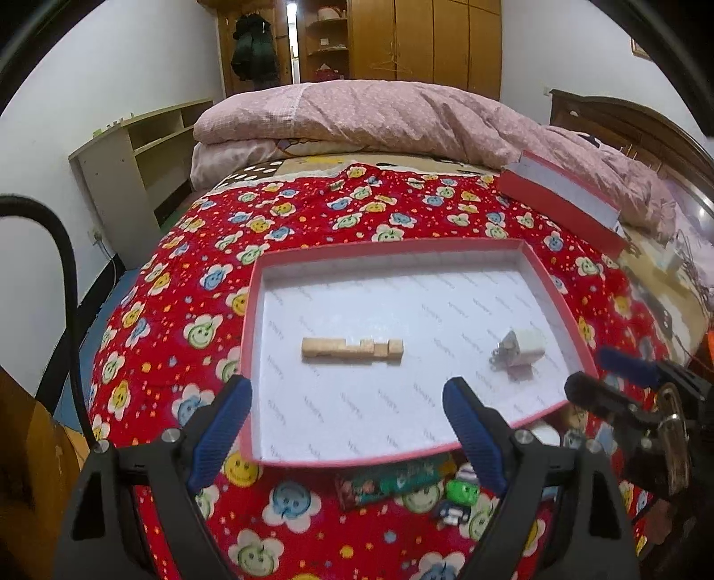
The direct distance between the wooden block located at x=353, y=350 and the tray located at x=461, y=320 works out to 4.0in.
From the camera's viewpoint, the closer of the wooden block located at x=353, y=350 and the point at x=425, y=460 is the point at x=425, y=460.
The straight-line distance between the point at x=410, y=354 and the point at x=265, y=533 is 6.8in.
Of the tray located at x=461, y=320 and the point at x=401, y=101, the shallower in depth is the tray located at x=461, y=320.
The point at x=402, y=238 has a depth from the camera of 12.0in.
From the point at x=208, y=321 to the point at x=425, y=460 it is 8.4in.
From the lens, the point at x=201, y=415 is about 3.2in away.
